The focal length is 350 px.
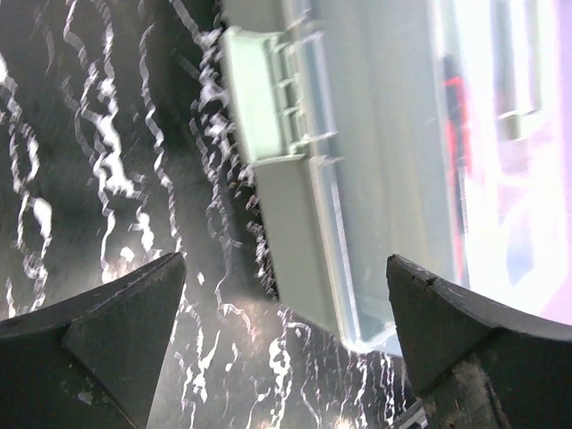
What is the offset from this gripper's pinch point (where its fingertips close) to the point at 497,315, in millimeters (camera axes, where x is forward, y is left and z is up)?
(-66, -53, -4)

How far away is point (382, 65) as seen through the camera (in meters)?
0.195

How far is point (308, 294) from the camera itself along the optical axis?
0.311m

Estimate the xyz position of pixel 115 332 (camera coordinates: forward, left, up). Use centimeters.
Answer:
(9.2, 4.6, -3.0)

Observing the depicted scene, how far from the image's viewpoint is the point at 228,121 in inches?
13.28

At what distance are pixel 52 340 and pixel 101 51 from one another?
270 millimetres

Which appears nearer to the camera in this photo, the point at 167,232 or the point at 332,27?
the point at 332,27

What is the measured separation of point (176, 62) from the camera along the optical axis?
0.998ft

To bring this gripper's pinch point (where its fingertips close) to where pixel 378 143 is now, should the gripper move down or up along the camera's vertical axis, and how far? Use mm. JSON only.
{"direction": "up", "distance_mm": 65}

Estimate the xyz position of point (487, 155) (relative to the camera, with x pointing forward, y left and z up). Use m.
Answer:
(0.219, -0.127, 0.040)

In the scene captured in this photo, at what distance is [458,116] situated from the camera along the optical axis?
7.83 inches

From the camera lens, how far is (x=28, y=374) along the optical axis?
0.201ft

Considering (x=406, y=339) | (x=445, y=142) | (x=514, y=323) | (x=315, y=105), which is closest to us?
(x=514, y=323)

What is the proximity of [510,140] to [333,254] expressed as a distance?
14.6 cm

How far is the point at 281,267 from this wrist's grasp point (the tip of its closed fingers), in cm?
19.0

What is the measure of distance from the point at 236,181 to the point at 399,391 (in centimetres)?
41.5

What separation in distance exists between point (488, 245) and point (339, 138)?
0.119 meters

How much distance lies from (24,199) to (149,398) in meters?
0.197

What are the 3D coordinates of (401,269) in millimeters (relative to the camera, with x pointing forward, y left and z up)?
(129, -43, -19)

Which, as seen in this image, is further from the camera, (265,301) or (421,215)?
(265,301)

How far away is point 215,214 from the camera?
33.0 cm

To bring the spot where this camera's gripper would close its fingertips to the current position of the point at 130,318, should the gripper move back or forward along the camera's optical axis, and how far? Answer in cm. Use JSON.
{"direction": "back", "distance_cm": 4.9}

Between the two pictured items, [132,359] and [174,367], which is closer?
[132,359]

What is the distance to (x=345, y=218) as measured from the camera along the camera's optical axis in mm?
251

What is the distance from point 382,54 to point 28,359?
20.3cm

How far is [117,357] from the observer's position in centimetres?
9.3

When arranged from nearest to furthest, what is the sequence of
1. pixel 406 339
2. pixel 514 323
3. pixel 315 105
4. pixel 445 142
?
pixel 514 323 < pixel 406 339 < pixel 445 142 < pixel 315 105
